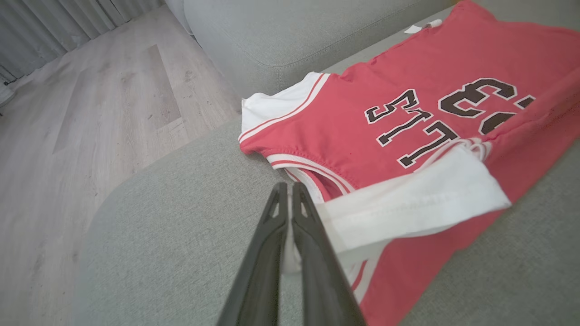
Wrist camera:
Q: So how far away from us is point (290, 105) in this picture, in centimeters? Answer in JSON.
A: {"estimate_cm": 29.9}
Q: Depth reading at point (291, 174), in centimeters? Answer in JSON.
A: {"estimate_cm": 22.4}
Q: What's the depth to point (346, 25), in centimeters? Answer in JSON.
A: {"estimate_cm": 47.4}
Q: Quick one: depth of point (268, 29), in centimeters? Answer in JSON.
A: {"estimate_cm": 52.2}
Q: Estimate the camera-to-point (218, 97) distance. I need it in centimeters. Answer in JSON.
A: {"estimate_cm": 105.8}
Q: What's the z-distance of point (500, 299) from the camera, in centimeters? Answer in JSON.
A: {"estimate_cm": 13.7}
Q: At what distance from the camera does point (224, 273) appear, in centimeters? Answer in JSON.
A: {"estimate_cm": 18.9}
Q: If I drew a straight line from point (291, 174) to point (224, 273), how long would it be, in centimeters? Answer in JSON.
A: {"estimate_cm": 10.8}
